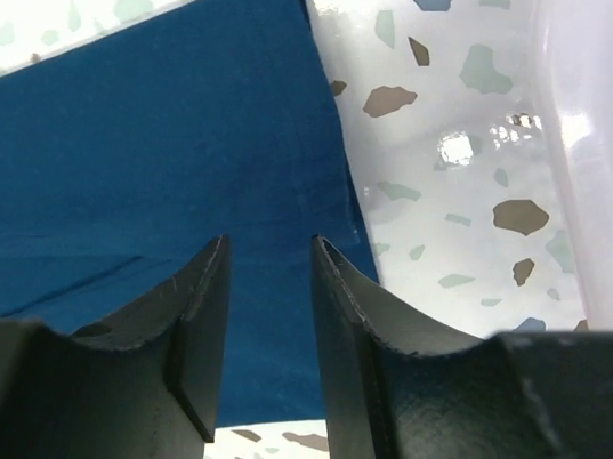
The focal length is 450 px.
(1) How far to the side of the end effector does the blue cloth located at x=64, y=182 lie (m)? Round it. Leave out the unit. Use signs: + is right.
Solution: -0.11
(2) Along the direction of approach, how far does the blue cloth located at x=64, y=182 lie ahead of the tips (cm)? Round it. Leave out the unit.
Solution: 7
